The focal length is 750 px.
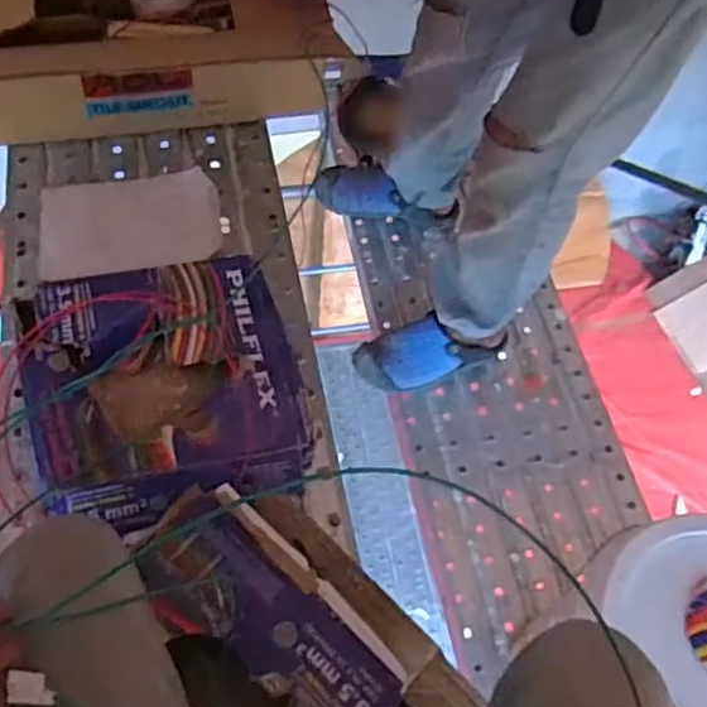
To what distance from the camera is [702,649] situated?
0.84 m

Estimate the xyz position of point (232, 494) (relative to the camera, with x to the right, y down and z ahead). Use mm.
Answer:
(-121, 140, 740)

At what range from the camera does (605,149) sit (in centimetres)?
99.7

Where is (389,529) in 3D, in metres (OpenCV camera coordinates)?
(0.111, 0.573, 2.486)

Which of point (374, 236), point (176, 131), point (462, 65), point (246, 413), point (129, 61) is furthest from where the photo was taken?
point (374, 236)

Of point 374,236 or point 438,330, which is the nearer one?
point 438,330

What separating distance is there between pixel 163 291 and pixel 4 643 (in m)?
0.44

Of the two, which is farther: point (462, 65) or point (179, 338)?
point (462, 65)

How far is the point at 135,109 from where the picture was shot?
3.220 feet

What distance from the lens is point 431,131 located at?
1324 mm

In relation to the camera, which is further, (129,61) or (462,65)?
(462,65)

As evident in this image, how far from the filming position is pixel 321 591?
71.0 centimetres

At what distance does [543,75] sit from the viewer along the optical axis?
885mm

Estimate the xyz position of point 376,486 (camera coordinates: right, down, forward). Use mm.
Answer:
(71, 439, 2513)

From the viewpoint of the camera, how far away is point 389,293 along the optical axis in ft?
4.86

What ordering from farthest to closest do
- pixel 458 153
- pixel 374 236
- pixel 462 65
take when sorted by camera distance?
pixel 374 236 > pixel 458 153 > pixel 462 65

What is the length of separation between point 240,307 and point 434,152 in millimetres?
642

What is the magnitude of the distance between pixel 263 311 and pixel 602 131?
482 mm

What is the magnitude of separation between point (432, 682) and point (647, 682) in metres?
0.21

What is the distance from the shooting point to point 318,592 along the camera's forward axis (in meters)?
0.71

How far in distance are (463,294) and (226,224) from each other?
1.467 ft

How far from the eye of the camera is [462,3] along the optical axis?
1096mm

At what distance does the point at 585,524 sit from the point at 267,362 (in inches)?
28.83
